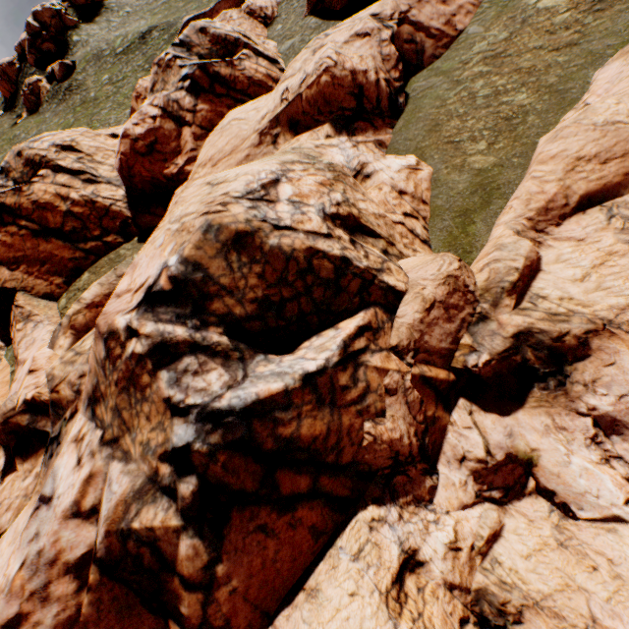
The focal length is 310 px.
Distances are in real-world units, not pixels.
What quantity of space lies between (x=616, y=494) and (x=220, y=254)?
1016 centimetres

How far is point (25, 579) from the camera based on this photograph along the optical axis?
22.0 ft

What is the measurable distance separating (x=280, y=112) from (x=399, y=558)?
19.4 metres

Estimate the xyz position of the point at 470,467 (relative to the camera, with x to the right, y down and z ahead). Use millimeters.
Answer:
(3827, 3755, 7727)

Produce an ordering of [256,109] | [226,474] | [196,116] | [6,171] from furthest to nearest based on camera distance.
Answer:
[6,171]
[196,116]
[256,109]
[226,474]

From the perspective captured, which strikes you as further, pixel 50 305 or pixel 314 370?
pixel 50 305

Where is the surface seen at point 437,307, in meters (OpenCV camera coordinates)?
(3.32, -0.20, 8.45)

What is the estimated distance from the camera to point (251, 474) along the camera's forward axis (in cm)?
668

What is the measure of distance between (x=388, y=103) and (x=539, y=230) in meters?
11.2

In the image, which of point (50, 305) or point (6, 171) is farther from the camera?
point (6, 171)

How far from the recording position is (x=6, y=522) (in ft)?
45.0

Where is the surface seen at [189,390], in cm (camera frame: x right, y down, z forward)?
(-279, 169, 699)

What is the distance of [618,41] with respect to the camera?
42.4 ft

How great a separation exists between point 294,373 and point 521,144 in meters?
13.2

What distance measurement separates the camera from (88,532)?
7.16m

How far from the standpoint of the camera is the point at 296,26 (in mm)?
29266

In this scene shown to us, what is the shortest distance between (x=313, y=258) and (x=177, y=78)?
912 inches

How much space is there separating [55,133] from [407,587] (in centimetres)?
3723

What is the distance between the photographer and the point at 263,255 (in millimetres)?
8023

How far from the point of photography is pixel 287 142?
1666 centimetres

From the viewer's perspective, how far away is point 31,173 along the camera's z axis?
24281 mm

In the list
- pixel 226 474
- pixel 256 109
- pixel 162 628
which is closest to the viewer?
pixel 226 474

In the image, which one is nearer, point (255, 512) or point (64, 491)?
point (255, 512)
